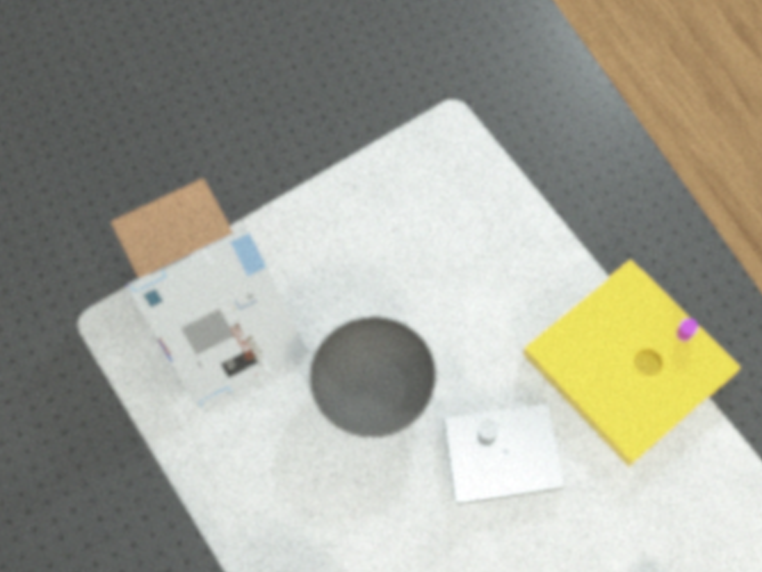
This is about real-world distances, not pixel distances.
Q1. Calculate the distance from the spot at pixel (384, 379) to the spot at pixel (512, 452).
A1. Approx. 11.9 cm

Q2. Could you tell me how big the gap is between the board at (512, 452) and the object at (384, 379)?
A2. Approx. 1.8 cm

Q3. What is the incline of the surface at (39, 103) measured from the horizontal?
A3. Approx. 0°

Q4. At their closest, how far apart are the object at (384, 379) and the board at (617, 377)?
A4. Approx. 7.5 cm

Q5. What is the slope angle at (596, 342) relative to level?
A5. Approx. 0°

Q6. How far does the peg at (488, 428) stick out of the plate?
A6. Approx. 2.6 cm

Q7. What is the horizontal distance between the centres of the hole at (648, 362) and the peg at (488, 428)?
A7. Approx. 14.4 cm

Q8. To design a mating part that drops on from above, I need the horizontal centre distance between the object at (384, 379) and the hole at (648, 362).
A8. Approx. 21.9 cm

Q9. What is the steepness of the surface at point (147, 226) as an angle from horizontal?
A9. Approx. 0°

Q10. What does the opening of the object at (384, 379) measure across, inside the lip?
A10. Approx. 9.5 cm

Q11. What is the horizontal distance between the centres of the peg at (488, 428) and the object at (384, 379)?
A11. Approx. 9.9 cm

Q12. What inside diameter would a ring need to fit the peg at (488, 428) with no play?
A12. Approx. 1.5 cm

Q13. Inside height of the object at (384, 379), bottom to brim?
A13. Approx. 3.1 cm

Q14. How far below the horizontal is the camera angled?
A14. Approx. 65°

